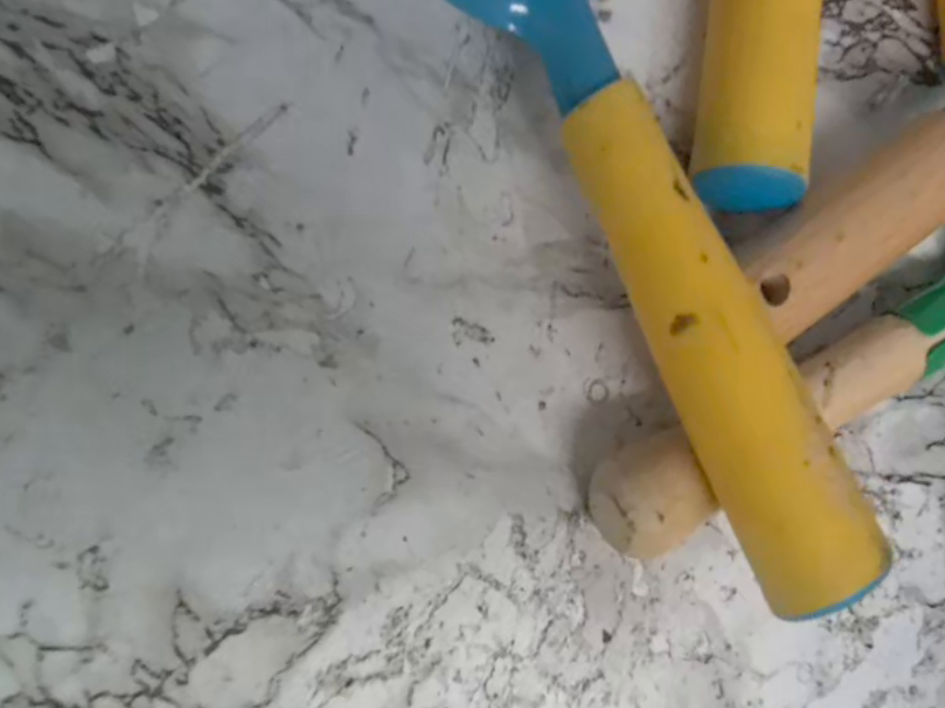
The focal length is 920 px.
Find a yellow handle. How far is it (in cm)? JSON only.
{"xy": [799, 513], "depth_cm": 16.9}
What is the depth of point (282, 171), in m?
0.17
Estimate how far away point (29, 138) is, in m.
0.15
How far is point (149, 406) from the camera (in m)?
0.16
